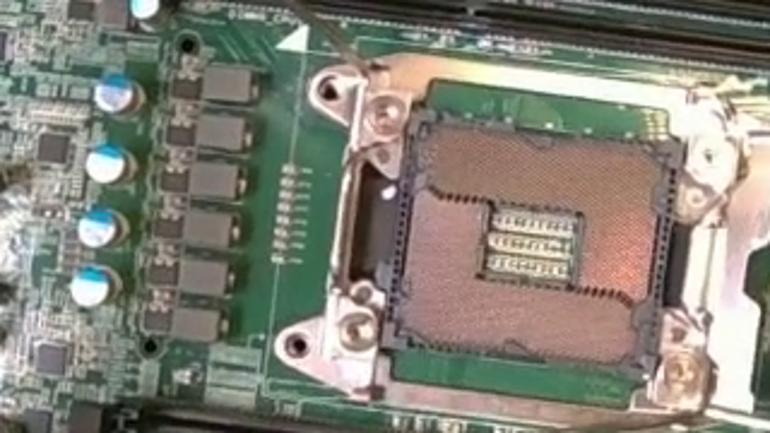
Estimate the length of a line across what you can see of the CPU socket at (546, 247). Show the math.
True span ~ 8.6 cm
Edges: (338, 221), (744, 272)
Span in pixels = sqrt((744 - 338)**2 + (272 - 221)**2) = 409 px
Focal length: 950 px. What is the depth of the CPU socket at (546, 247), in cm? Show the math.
Depth = focal length * true span / span in pixels = 950 * 8.6 / 409 = 20.0 cm
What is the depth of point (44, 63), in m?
0.208
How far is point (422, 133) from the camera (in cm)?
20.4
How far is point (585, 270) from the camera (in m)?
0.206
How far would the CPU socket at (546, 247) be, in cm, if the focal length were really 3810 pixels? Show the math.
Depth = focal length * true span / span in pixels = 3810 * 8.6 / 409 = 80.1 cm
